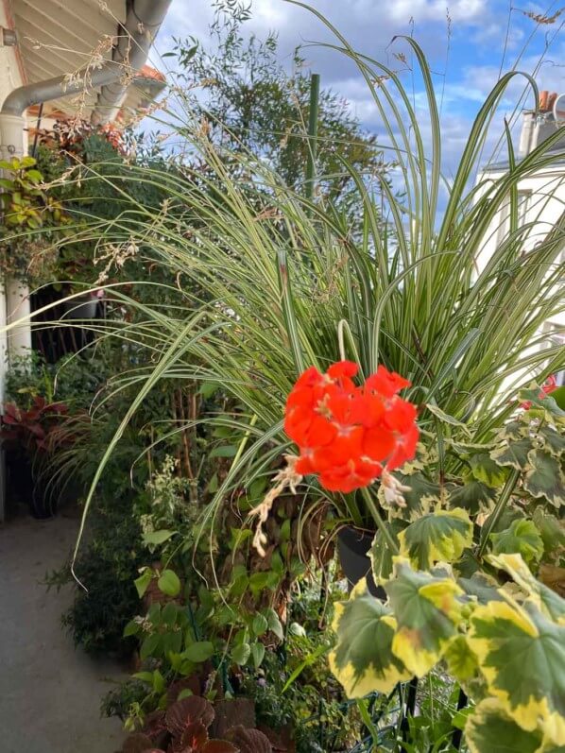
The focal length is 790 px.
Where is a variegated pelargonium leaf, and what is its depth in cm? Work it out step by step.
Location: (365, 645)
Edge pixels: (359, 581), (371, 692)
Span in the image = √((371 - 359)² + (692 - 581)²) = 112 px
Physical span ≈ 8.0 cm
Distance from the camera = focal length · physical span / span in the image = 790 · 8.0 / 112 = 56.4 cm
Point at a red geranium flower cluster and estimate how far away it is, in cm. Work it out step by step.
Location: (350, 425)
Edge pixels: (285, 415), (418, 436)
Span in the image = √((418 - 285)² + (436 - 415)²) = 135 px
Physical span ≈ 8.7 cm
Distance from the camera = focal length · physical span / span in the image = 790 · 8.7 / 135 = 50.9 cm
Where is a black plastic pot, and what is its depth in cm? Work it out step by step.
Location: (357, 558)
Edge pixels: (345, 528), (378, 598)
Span in the image = √((378 - 345)² + (598 - 528)²) = 77 px
Physical span ≈ 9.0 cm
Distance from the camera = focal length · physical span / span in the image = 790 · 9.0 / 77 = 92.3 cm
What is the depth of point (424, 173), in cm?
102.7
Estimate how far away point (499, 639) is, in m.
0.519
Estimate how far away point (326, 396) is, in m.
0.523
